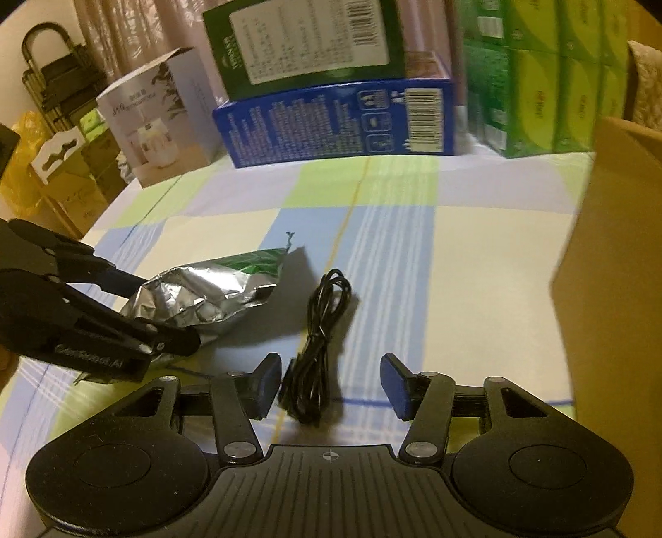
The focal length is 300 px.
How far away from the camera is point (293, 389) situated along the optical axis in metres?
0.162

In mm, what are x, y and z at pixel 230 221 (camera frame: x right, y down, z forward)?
(-100, -67, 300)

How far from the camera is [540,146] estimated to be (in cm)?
27.6

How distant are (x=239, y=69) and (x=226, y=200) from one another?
0.506 feet

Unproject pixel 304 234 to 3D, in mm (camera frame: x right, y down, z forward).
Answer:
(-22, -45, 263)

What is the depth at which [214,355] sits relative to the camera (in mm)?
203

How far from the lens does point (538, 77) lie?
21.4 centimetres

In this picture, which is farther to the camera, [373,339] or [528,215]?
[528,215]

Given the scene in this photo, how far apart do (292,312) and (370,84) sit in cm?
23.5

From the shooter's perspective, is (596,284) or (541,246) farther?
(541,246)

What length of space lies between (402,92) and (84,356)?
0.328m

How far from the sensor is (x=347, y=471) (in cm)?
5.2

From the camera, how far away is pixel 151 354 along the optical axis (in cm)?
14.0

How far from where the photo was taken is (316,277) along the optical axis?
0.753 ft

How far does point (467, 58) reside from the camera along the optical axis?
0.262 m

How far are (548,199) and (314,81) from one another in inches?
10.34

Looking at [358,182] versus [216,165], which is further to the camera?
[216,165]

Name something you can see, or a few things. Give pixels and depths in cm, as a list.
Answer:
- checked tablecloth (475, 257): 21.1 cm
